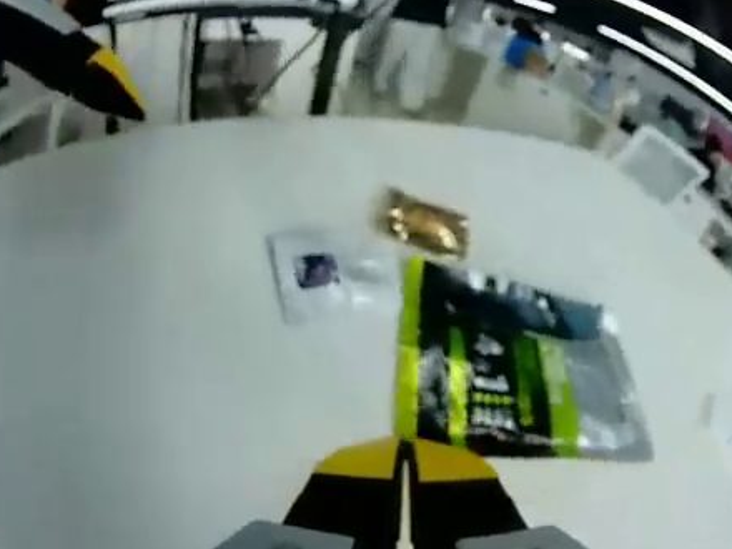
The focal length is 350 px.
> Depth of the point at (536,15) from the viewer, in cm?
around 285.1 centimeters
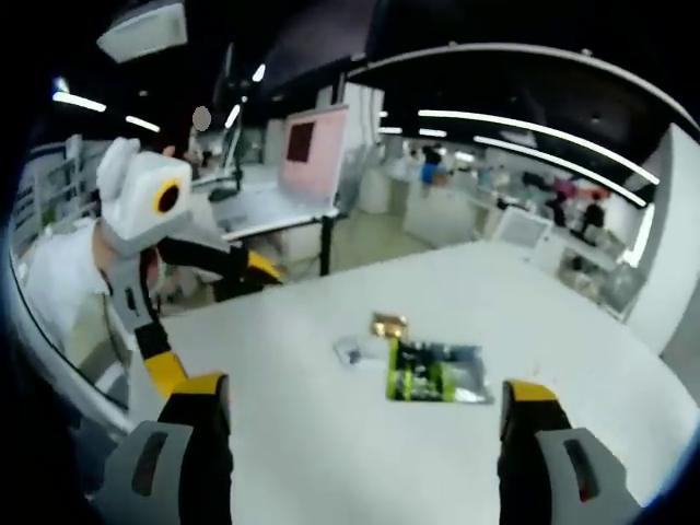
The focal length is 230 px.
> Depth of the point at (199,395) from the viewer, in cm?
around 6.9 centimeters
